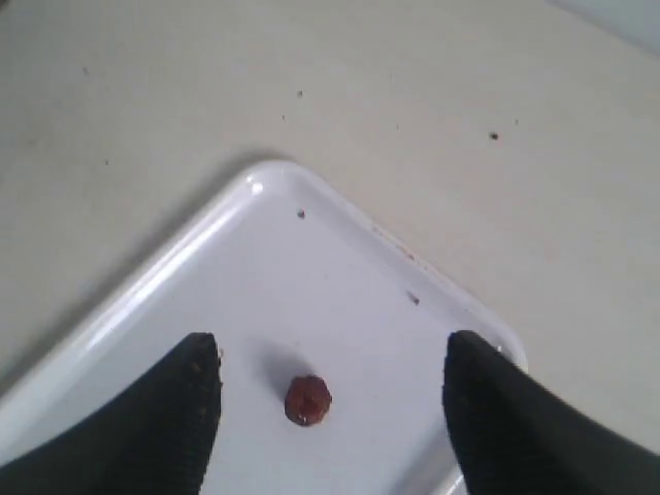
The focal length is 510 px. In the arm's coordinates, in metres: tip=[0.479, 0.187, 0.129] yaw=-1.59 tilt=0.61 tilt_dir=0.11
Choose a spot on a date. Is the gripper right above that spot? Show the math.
Date: pixel (308, 400)
Spot straight below the gripper: (349, 362)
Error right in the image ~ -0.020 m
Error up in the image ~ -0.018 m
Image right, in the arm's axes = (cos(yaw), sin(yaw)) = (cos(-1.59), sin(-1.59)) = (-0.019, -1.000)
Image up, in the arm's axes = (-sin(yaw), cos(yaw)) = (1.000, -0.019)
Move = error right * image right + error up * image up = -0.020 * (-0.019, -1.000) + (-0.018) * (1.000, -0.019) = (-0.018, 0.020) m
Target = tip + move = (0.479, 0.187) + (-0.018, 0.020) = (0.461, 0.207) m
Distance to move = sqrt((-0.018)**2 + 0.020**2) = 0.027 m
Lined up (within 0.02 m)? 0.027 >= 0.02, so no
